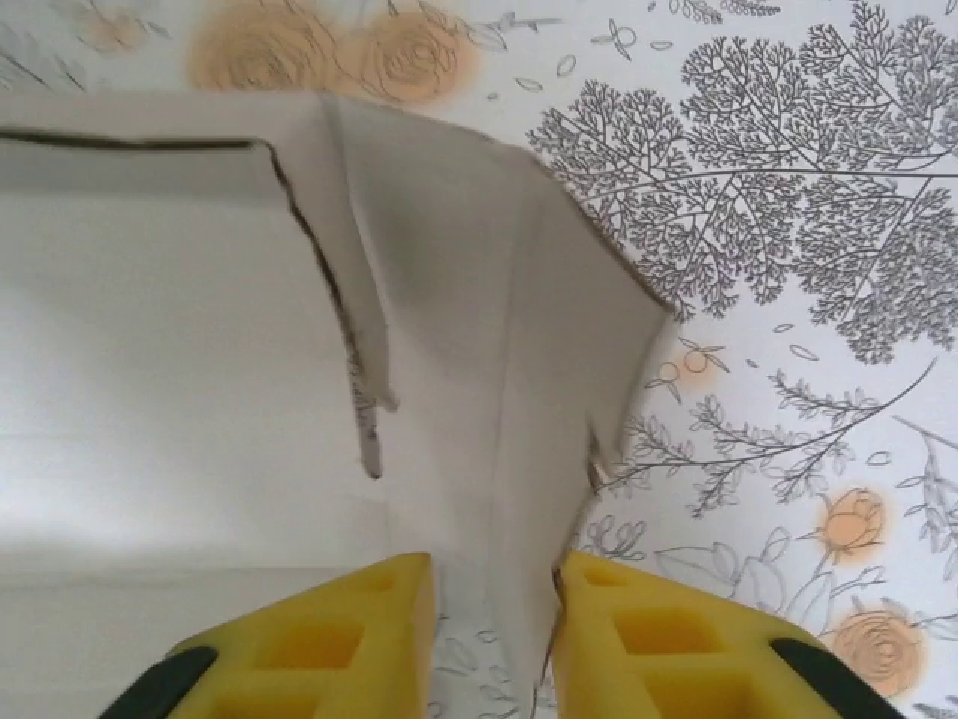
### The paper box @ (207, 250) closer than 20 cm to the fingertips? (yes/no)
yes

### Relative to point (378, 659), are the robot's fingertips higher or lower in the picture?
higher

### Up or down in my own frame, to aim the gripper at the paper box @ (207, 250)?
up

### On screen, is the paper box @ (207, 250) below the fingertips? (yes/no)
no

